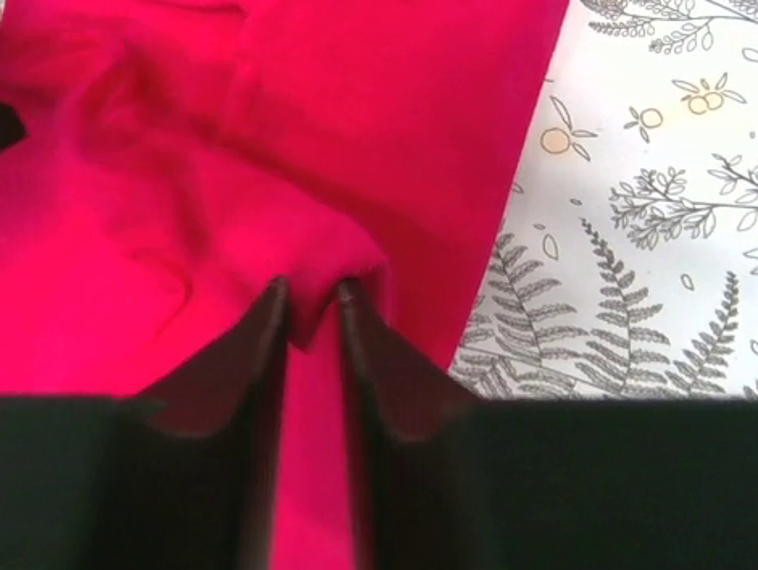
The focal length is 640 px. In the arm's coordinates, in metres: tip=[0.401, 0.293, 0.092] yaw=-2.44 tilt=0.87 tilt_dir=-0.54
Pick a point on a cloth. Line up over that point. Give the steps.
Cloth: pixel (270, 67)
Where the gripper would land: (371, 260)
Offset right in the picture ≈ -0.038 m
Offset up in the picture ≈ 0.062 m
Picture right, in the arm's axes = (cos(yaw), sin(yaw)) = (cos(-2.44), sin(-2.44)) = (-0.764, -0.645)
Picture up, in the arm's axes = (-sin(yaw), cos(yaw)) = (0.645, -0.764)
Move = offset right * picture right + offset up * picture up = -0.038 * (-0.764, -0.645) + 0.062 * (0.645, -0.764) = (0.069, -0.023) m
Goal = tip + move = (0.401, 0.293) + (0.069, -0.023) = (0.470, 0.270) m
Distance to move = sqrt(0.069^2 + (-0.023)^2) = 0.073 m
Lined up already (within 0.02 m)? 0.073 >= 0.02, so no
